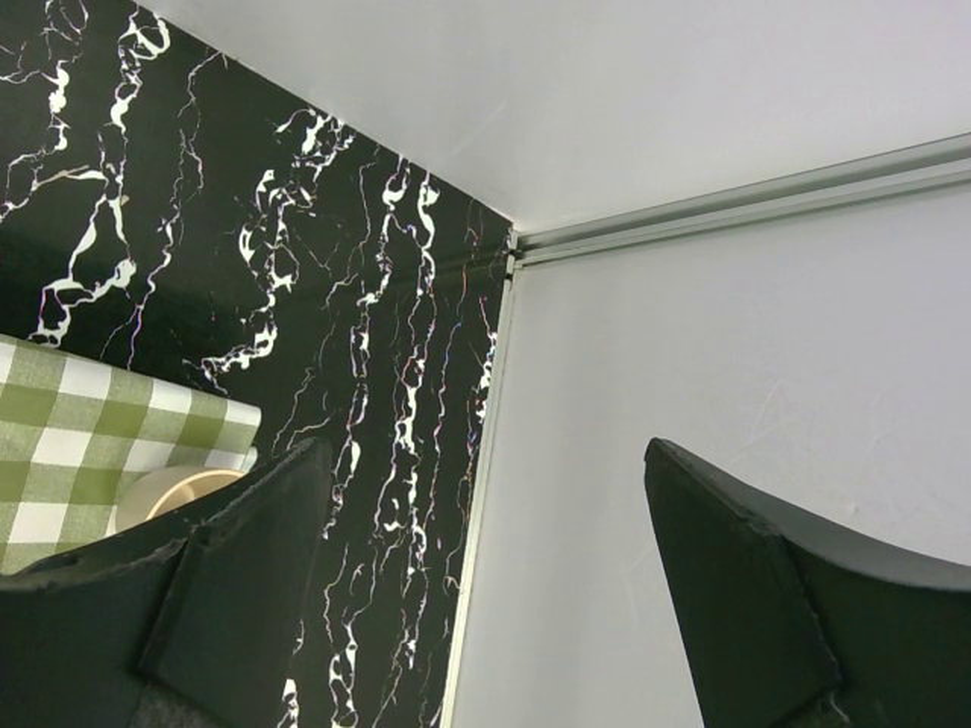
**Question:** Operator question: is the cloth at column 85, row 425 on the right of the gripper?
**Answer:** No

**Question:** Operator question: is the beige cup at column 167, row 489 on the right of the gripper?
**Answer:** No

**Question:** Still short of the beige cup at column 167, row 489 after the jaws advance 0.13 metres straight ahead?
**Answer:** No

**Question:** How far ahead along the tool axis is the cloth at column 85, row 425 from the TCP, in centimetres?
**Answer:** 13.0 centimetres

